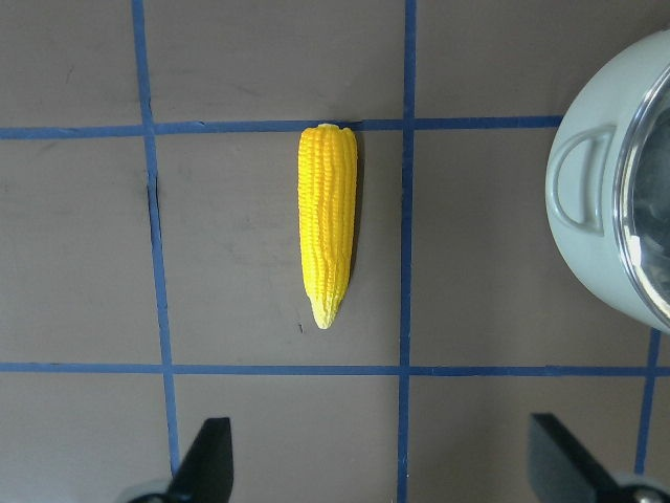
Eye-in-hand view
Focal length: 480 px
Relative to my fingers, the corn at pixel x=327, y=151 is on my left.
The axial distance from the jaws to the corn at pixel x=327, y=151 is 10.0 inches.
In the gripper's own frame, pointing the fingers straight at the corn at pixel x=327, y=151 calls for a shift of 0.8 inches to the left and 4.5 inches up.
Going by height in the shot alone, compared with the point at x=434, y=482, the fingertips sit higher.
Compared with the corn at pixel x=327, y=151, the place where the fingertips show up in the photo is lower.
